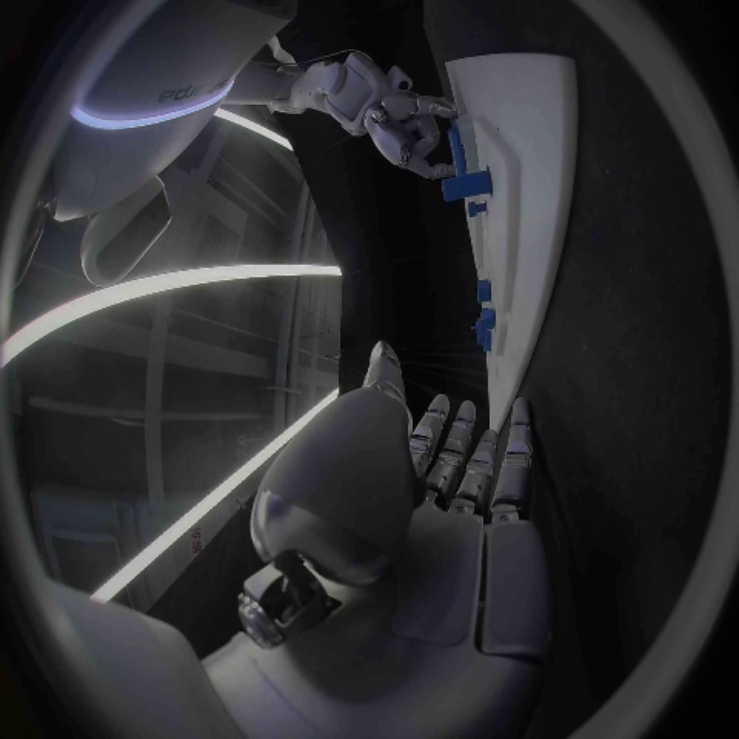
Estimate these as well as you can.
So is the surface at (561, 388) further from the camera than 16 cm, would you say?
No.
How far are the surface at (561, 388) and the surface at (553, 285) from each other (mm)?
About 36 mm.
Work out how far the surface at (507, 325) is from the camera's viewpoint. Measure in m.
About 0.151 m.
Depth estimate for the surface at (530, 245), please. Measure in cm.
About 8.1 cm.
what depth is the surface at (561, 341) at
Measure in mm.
About 67 mm.
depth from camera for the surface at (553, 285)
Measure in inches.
About 2.7 in.
